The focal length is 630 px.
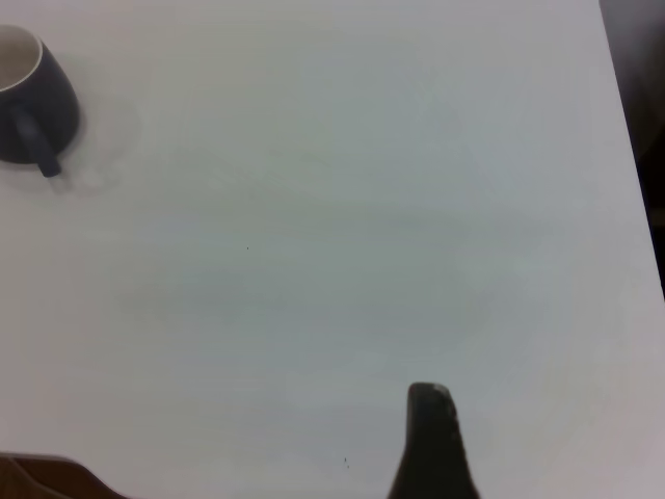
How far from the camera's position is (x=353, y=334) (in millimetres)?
500

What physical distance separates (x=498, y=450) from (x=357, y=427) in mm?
102

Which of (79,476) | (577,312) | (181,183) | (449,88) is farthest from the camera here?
(449,88)

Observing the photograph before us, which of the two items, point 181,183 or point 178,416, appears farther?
point 181,183

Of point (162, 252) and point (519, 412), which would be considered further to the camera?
point (162, 252)

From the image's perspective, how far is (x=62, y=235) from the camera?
0.538m

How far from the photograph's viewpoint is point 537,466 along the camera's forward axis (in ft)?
1.492

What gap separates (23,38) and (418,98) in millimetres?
353

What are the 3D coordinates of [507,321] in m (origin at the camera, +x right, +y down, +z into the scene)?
(0.145, 0.054, 0.507)

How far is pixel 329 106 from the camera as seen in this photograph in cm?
61.1

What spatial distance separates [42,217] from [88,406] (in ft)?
0.580

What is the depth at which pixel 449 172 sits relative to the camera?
1.890 ft

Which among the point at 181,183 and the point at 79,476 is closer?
the point at 79,476

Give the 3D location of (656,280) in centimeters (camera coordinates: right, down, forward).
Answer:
(27.2, 2.1, 52.7)

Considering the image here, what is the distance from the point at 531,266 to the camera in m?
0.531

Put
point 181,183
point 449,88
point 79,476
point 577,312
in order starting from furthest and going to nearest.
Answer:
point 449,88
point 181,183
point 577,312
point 79,476

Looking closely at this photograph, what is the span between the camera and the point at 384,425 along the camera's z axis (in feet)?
1.531

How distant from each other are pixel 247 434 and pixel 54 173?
0.274m

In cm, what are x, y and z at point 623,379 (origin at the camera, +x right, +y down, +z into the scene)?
(22.6, 9.5, 48.6)

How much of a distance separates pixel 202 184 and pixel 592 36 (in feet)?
1.412

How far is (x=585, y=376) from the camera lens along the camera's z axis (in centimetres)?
48.7

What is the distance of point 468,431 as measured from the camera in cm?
46.5

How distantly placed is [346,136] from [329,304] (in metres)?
0.173
